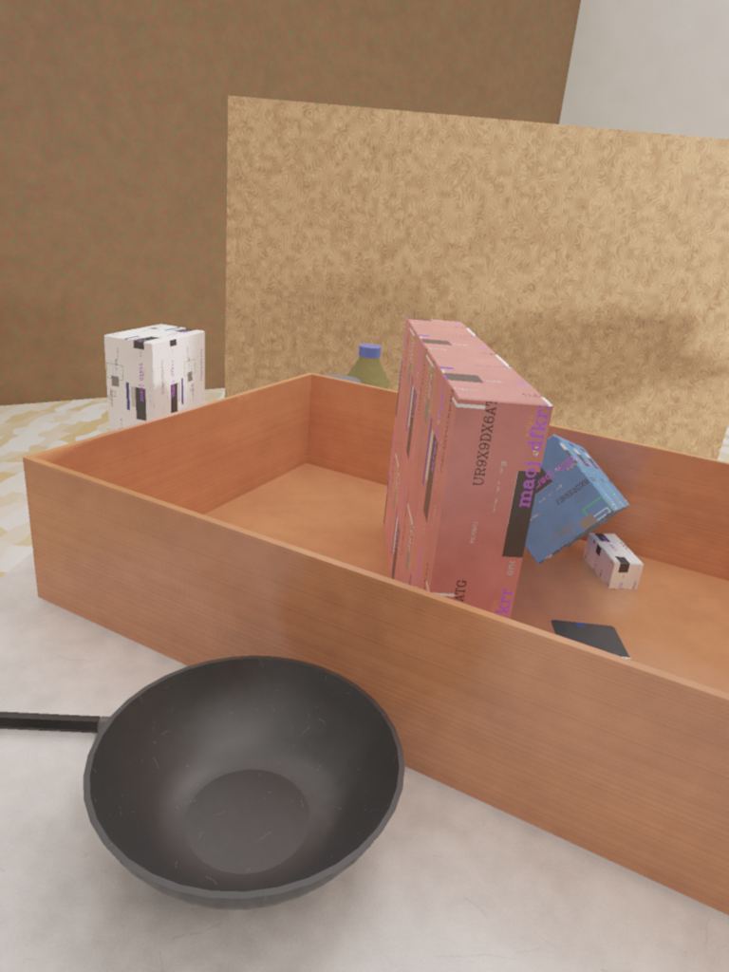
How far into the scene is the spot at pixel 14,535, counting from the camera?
187.2 centimetres.
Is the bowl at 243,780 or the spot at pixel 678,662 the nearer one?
The bowl at 243,780.
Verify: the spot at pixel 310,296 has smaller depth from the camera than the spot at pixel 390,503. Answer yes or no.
no
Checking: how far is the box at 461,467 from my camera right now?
It's about 37.9 centimetres away.
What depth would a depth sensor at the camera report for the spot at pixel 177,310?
It's about 322.8 centimetres away.
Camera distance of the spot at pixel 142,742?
About 37.1 centimetres from the camera.
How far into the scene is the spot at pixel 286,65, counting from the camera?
It's roughly 312.1 centimetres from the lens.
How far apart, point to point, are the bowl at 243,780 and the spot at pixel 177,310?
approx 313.2 centimetres
